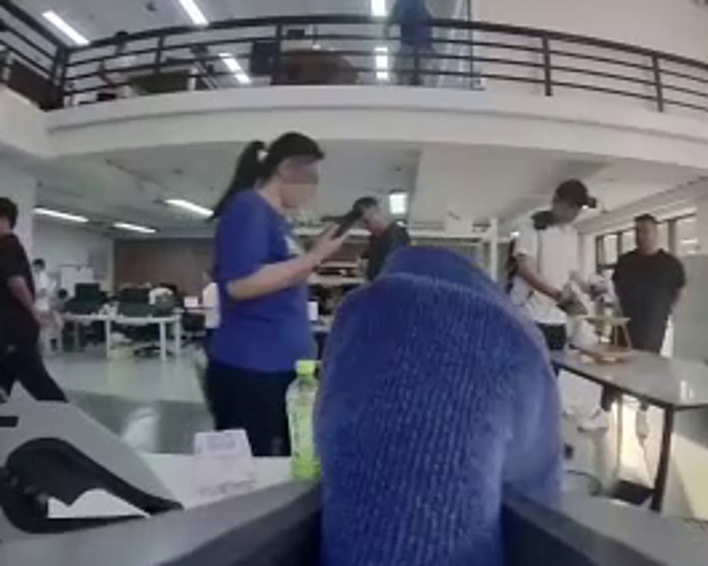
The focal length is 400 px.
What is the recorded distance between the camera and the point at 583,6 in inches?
135.35

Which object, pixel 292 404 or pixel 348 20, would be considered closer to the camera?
pixel 292 404

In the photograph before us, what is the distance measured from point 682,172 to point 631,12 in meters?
1.946

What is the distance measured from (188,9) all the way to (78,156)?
353.8 centimetres

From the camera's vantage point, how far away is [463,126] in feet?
10.742

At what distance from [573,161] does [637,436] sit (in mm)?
2799

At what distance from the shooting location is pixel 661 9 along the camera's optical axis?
10.817 feet

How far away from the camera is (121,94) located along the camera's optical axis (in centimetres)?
409.0

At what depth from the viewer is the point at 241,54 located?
4.233 m

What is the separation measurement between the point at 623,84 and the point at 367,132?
2.733 m

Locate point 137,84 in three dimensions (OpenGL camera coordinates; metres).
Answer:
(-2.379, 2.117, -3.933)

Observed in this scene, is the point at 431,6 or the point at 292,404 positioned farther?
the point at 431,6

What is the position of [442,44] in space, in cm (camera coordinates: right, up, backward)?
(81.8, 239.2, -359.1)

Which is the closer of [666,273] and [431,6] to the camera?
[666,273]

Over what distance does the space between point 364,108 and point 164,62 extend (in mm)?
2320

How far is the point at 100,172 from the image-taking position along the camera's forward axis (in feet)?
16.013

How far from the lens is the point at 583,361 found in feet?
5.704

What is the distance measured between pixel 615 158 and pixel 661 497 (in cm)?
327.7

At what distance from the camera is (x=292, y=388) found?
0.679m

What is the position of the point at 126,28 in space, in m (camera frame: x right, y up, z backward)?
(-4.198, 4.513, -6.222)

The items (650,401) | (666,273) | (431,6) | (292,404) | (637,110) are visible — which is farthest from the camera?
(431,6)

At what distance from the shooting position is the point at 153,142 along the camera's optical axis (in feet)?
11.850

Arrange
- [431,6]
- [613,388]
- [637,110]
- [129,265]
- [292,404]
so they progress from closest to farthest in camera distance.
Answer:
[292,404]
[613,388]
[637,110]
[431,6]
[129,265]
